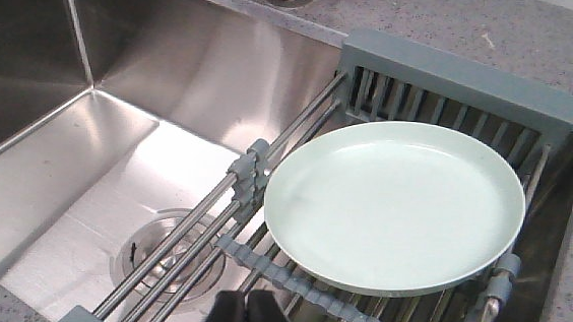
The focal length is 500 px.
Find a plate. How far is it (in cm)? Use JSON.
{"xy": [388, 209], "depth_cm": 39.3}
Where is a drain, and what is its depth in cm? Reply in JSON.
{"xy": [149, 235], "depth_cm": 57.2}
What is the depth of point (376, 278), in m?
0.342
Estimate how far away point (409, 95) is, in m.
0.448
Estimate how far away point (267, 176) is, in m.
0.400
